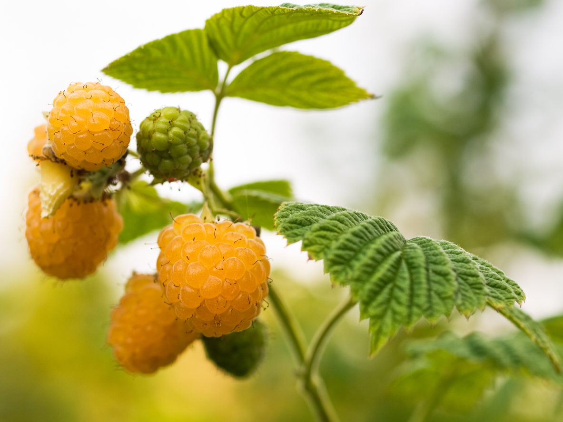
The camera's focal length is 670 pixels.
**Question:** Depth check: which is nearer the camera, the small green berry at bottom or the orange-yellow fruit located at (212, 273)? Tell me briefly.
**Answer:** Closer: the orange-yellow fruit

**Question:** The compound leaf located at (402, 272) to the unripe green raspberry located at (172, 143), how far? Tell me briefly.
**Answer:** My estimate is 4.7 centimeters.

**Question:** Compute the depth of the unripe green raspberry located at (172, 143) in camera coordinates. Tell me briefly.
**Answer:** 12.2 centimeters or so.

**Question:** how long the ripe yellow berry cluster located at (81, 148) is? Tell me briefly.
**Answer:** It comes to about 3.7 centimeters.

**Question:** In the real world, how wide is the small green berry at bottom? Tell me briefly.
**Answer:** Approximately 1.3 centimeters.

